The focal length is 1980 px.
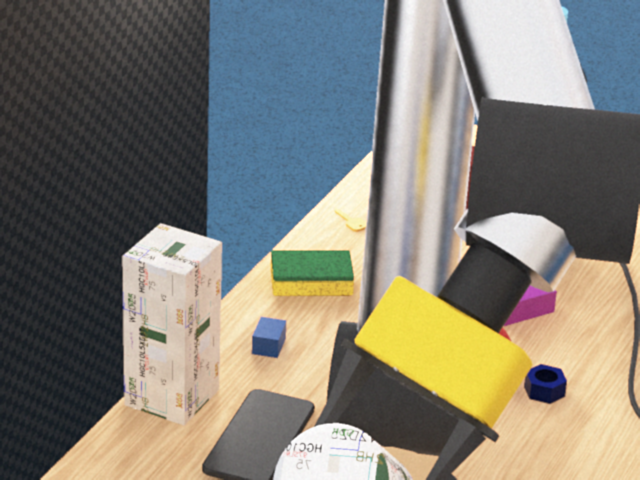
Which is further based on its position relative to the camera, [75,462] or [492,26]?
[75,462]

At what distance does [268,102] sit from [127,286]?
2.213m

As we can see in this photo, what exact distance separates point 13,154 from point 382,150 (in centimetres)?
74.4

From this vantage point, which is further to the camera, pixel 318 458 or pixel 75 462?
pixel 75 462

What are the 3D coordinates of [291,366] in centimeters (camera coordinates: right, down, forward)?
(-3.0, 13.2, 206.7)

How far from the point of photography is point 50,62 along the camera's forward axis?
232.0 cm

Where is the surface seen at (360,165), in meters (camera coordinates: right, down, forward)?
(0.050, -0.092, 2.444)

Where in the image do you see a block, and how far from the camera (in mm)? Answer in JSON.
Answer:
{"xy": [269, 337], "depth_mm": 2070}

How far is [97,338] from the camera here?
8.595 feet

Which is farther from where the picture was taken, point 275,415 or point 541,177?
point 275,415

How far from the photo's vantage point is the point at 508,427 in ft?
6.533

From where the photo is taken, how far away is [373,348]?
1409 mm

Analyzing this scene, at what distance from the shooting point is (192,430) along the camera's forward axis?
77.38 inches

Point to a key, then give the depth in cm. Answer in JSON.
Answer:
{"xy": [352, 222], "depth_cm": 231.8}

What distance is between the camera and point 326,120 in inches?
159.36

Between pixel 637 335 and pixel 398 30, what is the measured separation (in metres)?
0.631

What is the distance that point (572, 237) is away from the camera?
4.585 feet

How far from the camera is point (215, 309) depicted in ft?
6.440

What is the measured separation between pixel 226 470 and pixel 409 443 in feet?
0.780
